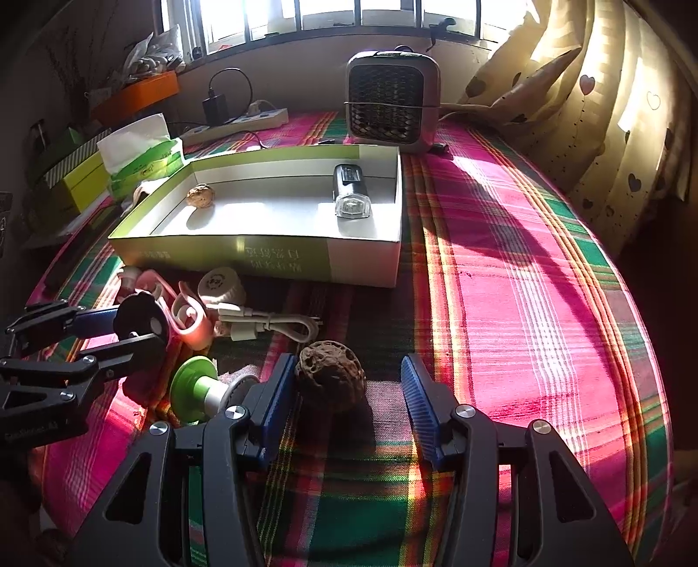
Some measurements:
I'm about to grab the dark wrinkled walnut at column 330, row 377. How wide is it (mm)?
~28 millimetres.
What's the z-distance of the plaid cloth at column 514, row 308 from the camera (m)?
~0.144 metres.
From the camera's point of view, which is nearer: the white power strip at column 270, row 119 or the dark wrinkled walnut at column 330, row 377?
The dark wrinkled walnut.
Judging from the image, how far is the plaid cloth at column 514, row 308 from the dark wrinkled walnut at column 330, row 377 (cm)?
~12.1 centimetres.
